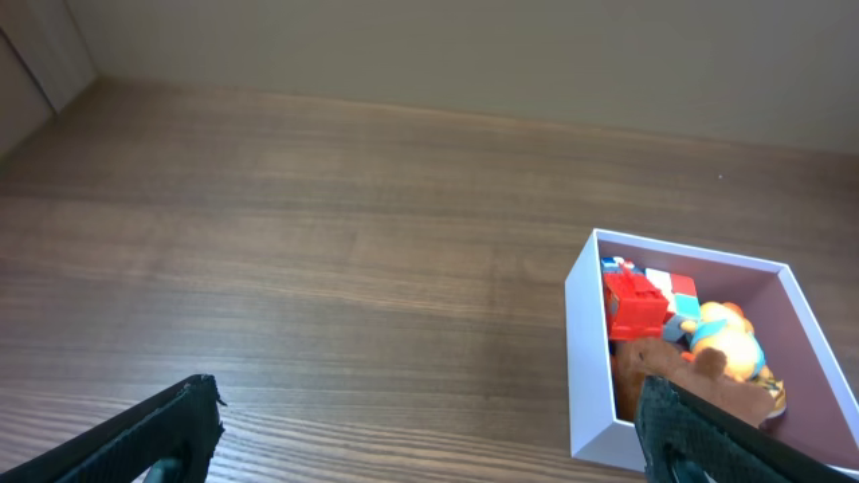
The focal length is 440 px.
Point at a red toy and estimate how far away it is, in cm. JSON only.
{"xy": [636, 302], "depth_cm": 37.4}
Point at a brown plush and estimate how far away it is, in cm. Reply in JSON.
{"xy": [646, 356], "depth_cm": 36.4}
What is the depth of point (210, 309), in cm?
43.9
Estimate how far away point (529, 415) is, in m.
0.394
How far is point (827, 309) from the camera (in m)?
0.499
